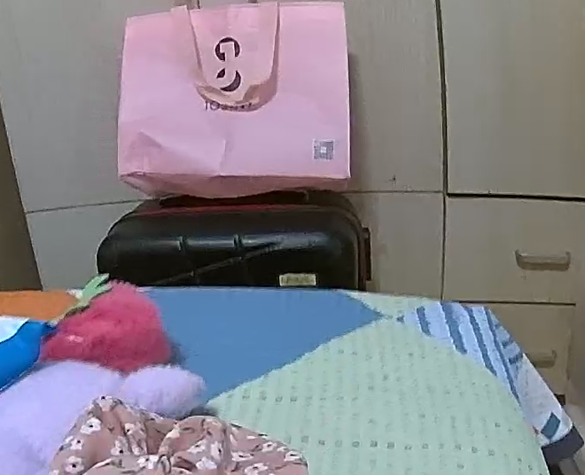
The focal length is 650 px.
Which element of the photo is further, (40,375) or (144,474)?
(40,375)

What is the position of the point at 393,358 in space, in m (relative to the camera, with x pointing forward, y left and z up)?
(0.308, -0.049, -0.055)

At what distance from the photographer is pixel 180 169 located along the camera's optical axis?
893 mm

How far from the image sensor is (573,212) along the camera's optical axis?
1.05 m

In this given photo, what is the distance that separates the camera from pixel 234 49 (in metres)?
0.90

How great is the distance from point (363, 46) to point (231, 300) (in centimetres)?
70.9

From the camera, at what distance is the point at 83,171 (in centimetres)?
105.9

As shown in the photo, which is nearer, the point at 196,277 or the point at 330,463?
the point at 330,463

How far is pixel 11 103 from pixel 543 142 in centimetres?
85.5

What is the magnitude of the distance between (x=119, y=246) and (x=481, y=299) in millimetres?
612

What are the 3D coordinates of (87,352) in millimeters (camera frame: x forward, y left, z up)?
(260, 84, -46)

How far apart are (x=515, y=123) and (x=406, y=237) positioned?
26.4 cm

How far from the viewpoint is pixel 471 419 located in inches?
10.34

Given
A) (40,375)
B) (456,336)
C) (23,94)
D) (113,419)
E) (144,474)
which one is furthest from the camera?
(23,94)

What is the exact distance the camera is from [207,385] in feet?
0.94

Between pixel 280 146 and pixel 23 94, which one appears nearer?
pixel 280 146

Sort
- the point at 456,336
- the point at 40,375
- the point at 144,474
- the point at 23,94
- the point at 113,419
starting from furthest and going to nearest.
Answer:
the point at 23,94 > the point at 456,336 > the point at 40,375 > the point at 113,419 > the point at 144,474

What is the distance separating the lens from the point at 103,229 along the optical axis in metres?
1.09

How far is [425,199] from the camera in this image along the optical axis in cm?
105.9

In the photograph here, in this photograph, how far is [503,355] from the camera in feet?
1.07

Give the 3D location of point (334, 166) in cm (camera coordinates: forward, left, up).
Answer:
(86.9, -5.7, 9.5)

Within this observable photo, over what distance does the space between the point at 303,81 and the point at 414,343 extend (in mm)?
616
